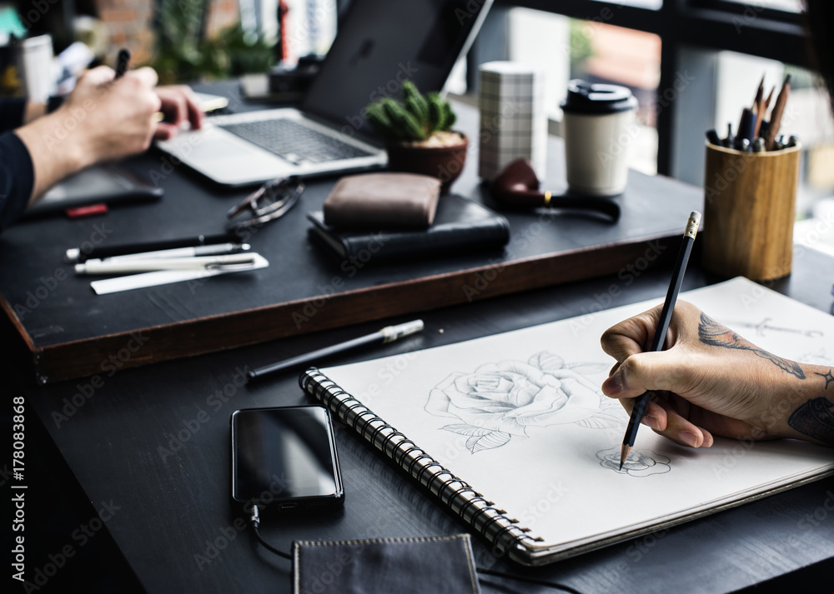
Of the black pencil at pixel column 662, row 326 and the white pen at pixel column 165, row 263, the one nearer the lens is the black pencil.
Based on the photo, the length of the white pen at pixel column 165, row 263 is estimated at 14.9 cm.
The length of the black pencil at pixel column 662, row 326 is about 17.6 cm.
